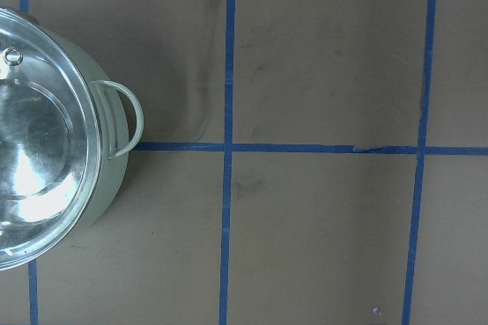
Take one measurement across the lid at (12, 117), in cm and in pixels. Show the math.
Real size: about 22.6 cm
Opposite edges: (12, 11), (12, 265)
Size in the image = 265 - 11 = 254 px
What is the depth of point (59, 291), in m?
0.523
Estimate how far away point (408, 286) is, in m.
0.523
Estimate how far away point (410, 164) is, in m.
0.502
